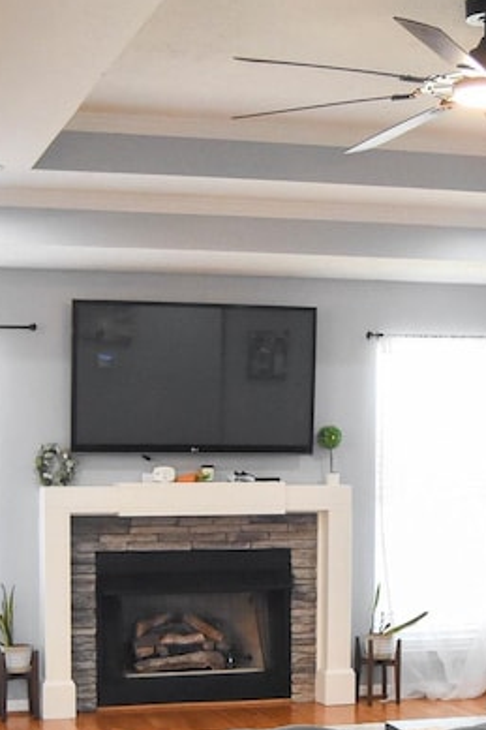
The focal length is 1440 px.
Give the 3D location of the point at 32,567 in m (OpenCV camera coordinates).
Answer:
(-1.21, 1.16, 8.20)

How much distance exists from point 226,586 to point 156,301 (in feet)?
5.59

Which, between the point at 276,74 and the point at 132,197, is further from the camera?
the point at 132,197

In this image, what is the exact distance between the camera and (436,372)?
8.84m

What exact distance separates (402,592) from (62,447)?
2252mm

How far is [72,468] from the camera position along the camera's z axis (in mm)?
8205

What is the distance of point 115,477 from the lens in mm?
8344

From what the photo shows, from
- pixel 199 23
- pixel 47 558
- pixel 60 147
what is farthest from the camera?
pixel 47 558

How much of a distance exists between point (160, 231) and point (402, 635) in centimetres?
294

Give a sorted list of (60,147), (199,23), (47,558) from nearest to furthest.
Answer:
(199,23) < (60,147) < (47,558)

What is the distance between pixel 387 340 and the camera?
877 cm

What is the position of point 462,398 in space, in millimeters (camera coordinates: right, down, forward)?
(1350, 212, 8884)

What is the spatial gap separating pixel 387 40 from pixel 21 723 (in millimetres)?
4270

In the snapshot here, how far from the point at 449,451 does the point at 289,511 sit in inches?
45.6

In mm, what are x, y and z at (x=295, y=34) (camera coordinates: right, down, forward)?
(191, -1177, 5384)

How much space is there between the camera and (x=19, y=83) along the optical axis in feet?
16.0

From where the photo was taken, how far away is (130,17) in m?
4.03

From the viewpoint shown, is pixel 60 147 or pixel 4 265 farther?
pixel 4 265

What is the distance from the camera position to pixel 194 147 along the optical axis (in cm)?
682

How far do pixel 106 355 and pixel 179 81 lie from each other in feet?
8.17

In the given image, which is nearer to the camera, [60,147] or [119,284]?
[60,147]

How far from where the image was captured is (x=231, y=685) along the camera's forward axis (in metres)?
8.33

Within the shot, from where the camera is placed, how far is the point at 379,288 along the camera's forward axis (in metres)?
8.80
